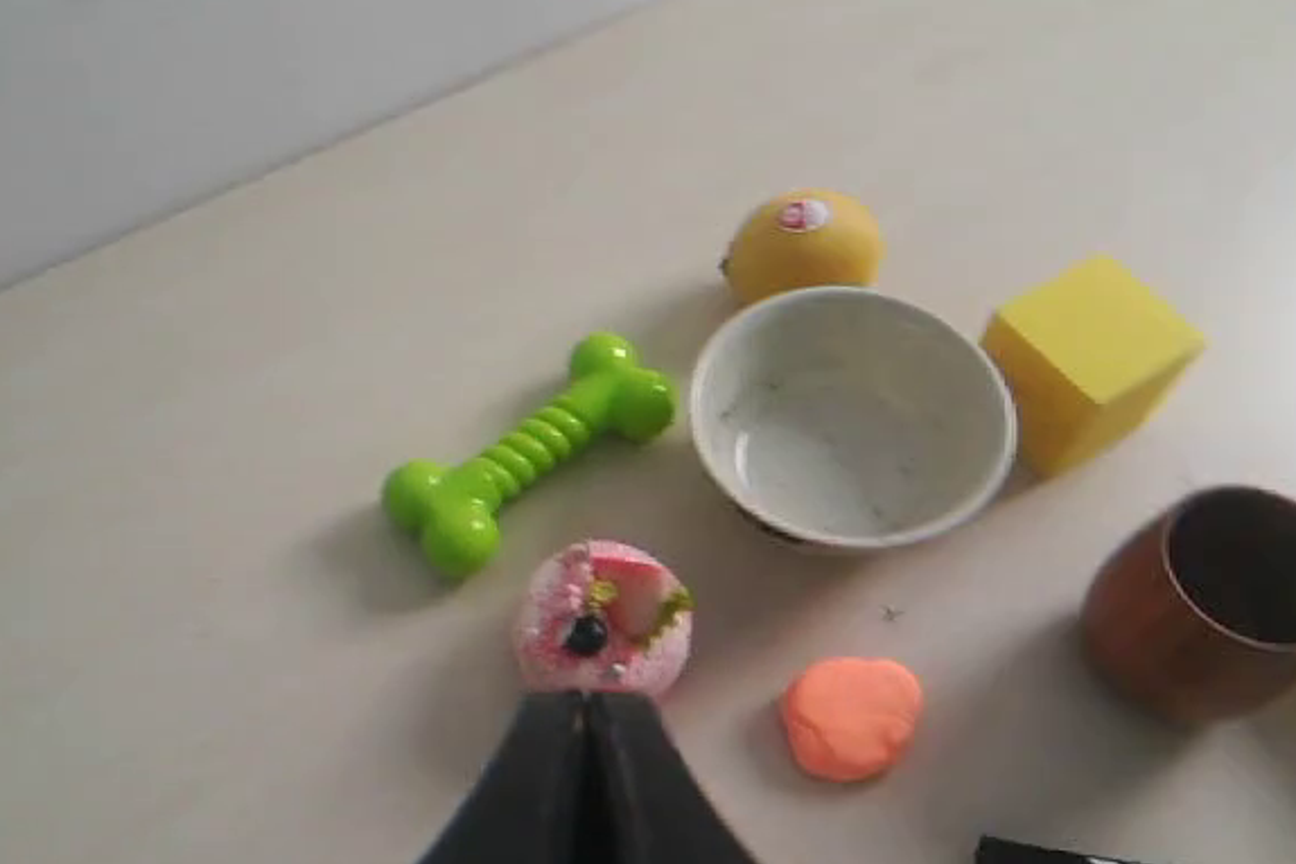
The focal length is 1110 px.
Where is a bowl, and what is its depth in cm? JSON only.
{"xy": [852, 422], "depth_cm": 49.7}
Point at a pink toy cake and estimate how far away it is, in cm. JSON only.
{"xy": [601, 626], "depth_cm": 40.5}
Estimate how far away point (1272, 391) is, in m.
0.51
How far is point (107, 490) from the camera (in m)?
0.49
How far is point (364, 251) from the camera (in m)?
0.57
